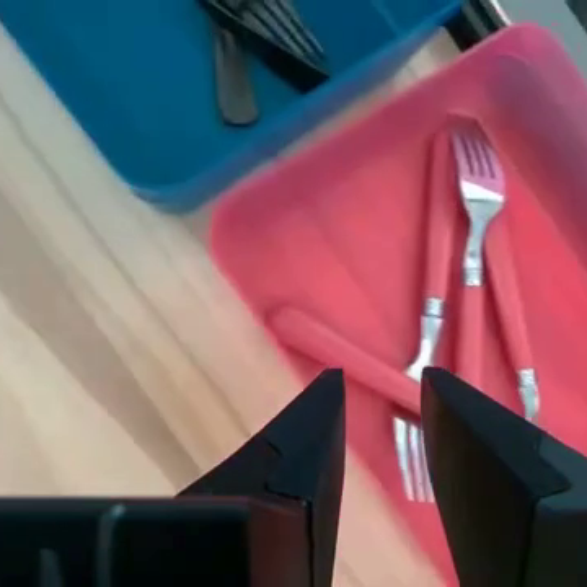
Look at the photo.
fingertip centering move for the blue tray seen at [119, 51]: Left: 12.3 cm, up: 7.8 cm.
tool tip to the blue tray along axis: 19.6 cm.
